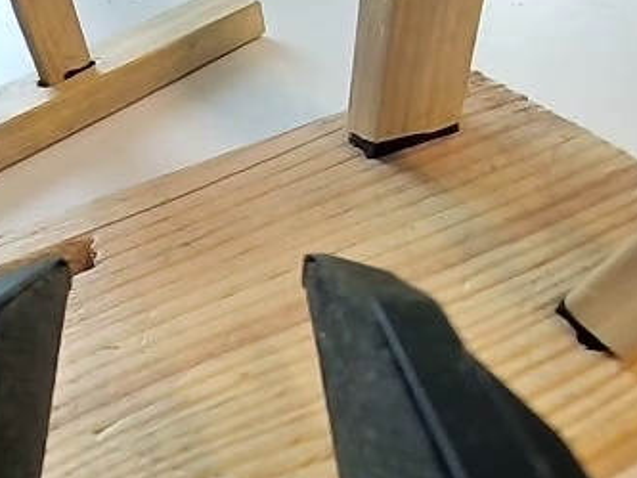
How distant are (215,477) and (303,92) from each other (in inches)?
7.38

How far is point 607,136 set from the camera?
243 millimetres

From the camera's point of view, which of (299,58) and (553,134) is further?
(299,58)

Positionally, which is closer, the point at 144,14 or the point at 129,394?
the point at 129,394

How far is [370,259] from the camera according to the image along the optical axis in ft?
0.544

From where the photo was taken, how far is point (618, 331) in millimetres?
145

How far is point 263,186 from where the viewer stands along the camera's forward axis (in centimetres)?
18.6

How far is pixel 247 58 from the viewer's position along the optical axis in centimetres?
28.8

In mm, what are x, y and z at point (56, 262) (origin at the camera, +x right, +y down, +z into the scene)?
(-46, 4, 96)

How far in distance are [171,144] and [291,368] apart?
135mm

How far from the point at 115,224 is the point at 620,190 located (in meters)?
0.148

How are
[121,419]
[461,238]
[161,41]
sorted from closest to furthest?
[121,419]
[461,238]
[161,41]

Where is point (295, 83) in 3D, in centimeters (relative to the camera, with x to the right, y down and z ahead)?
(-1.1, -7.2, 27.2)

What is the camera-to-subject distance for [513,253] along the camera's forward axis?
0.168 m

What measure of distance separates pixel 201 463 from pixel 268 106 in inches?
6.88

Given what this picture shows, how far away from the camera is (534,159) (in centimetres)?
19.5

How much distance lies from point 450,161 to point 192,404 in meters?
0.114

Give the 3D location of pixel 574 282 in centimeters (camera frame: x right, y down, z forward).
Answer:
(6.3, 1.1, 16.1)

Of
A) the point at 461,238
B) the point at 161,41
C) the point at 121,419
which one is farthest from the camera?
the point at 161,41

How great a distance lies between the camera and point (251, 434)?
127 millimetres

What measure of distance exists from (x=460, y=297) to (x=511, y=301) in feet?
0.040

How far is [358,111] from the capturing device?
20.1 centimetres

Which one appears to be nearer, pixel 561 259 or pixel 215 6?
pixel 561 259
